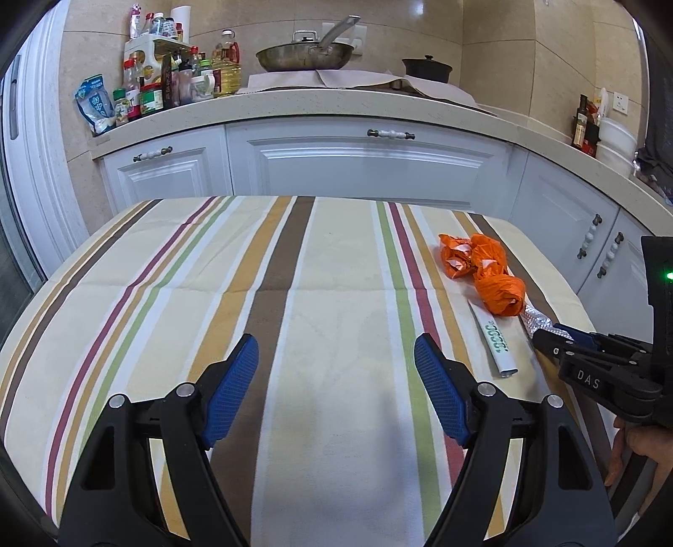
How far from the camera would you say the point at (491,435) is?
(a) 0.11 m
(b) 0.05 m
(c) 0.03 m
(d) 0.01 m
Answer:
b
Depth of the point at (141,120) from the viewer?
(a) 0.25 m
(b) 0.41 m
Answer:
b
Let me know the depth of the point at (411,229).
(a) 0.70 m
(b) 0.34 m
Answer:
b
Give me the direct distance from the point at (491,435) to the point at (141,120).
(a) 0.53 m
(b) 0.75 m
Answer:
b
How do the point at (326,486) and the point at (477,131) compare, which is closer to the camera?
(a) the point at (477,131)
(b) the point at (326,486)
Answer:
b
